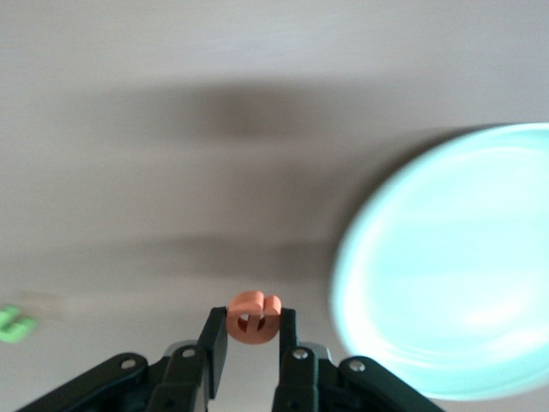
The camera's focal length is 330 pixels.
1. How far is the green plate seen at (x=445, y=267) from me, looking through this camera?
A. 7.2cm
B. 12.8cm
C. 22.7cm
C.
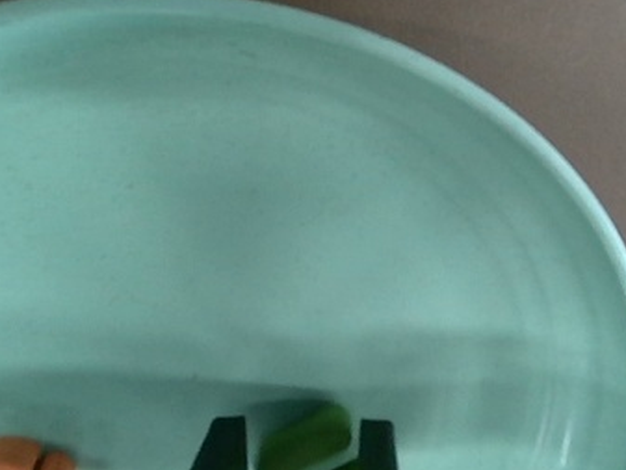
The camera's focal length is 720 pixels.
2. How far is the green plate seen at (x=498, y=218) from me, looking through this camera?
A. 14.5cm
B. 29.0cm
A.
